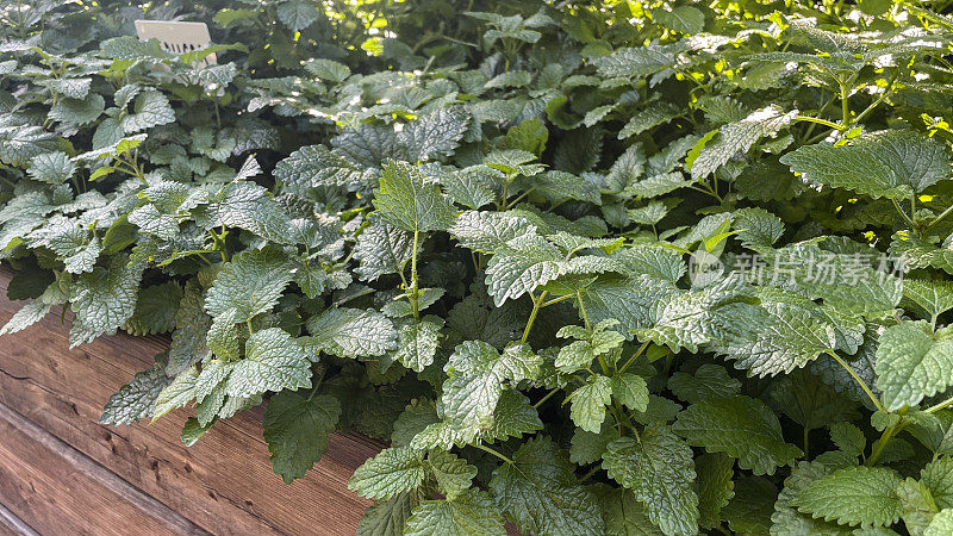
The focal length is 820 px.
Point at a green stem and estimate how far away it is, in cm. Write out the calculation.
Position in the image: (415, 279)
Edge pixels: (415, 231), (415, 318)
Apparent span = 318 - 231 = 87 px
True span ~ 4.7 cm
Distance = focal length * true span / apparent span = 820 * 4.7 / 87 = 44.3 cm
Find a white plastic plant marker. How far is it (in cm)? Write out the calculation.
Position in the image: (178, 37)
Edge pixels: (136, 23), (215, 55)
Apparent span = sqrt((215 - 136)**2 + (55 - 23)**2) = 85 px
True span ~ 8.0 cm
Distance = focal length * true span / apparent span = 820 * 8.0 / 85 = 77.2 cm
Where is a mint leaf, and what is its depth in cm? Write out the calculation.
Position in the image: (737, 432)
Edge pixels: (681, 412), (799, 455)
Apparent span = sqrt((799 - 681)**2 + (455 - 412)**2) = 126 px
True span ~ 5.9 cm
Distance = focal length * true span / apparent span = 820 * 5.9 / 126 = 38.4 cm
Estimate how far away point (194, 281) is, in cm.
53.5
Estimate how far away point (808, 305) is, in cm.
38.3
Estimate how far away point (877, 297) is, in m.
0.371
